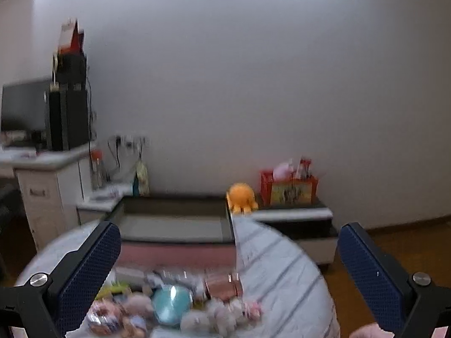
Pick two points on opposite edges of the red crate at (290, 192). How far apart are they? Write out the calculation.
Real size: about 34.0 cm
Edge pixels: (260, 188), (316, 189)
Size in pixels = sqrt((316 - 260)^2 + (189 - 188)^2) = 56 px
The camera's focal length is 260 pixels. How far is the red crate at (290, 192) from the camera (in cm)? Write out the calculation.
Distance from the camera = focal length * real size / size in pixels = 260 * 34.0 / 56 = 157.9 cm
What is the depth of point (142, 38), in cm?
150.1
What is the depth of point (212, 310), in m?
0.29
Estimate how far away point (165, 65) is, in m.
1.54
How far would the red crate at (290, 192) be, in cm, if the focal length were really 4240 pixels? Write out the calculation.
Distance from the camera = focal length * real size / size in pixels = 4240 * 34.0 / 56 = 2574.3 cm
